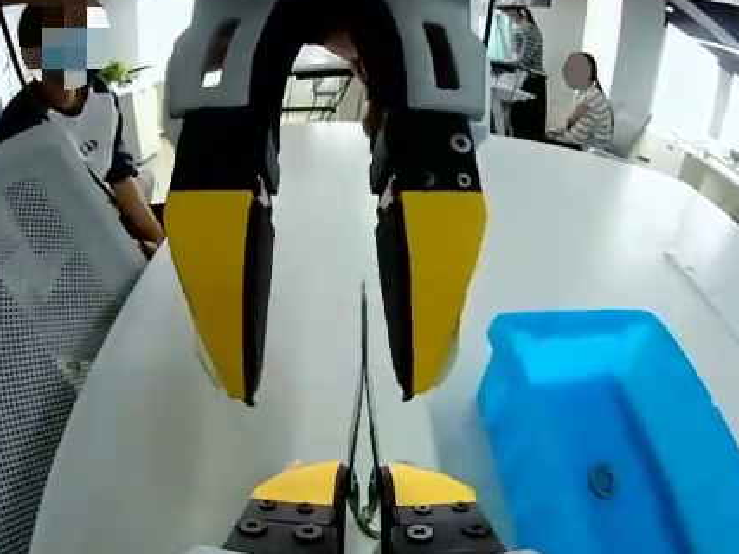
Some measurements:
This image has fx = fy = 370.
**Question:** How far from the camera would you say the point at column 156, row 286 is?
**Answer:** It's roughly 247 millimetres from the lens.

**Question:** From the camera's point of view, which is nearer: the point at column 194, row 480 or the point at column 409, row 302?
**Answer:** The closer one is the point at column 409, row 302.

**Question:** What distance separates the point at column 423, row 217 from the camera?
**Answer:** Roughly 79 millimetres.

